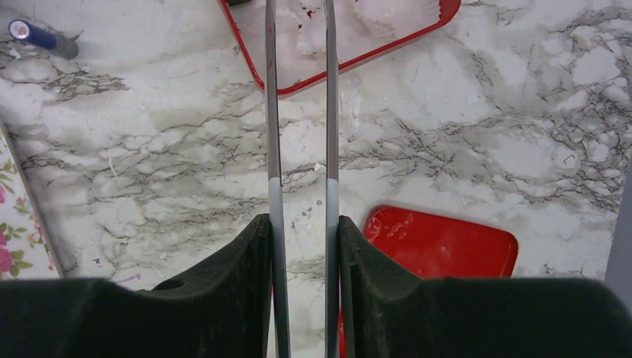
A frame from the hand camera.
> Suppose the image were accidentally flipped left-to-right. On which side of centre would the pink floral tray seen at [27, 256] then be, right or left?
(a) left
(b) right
b
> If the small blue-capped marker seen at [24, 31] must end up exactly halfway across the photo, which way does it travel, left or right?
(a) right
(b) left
a
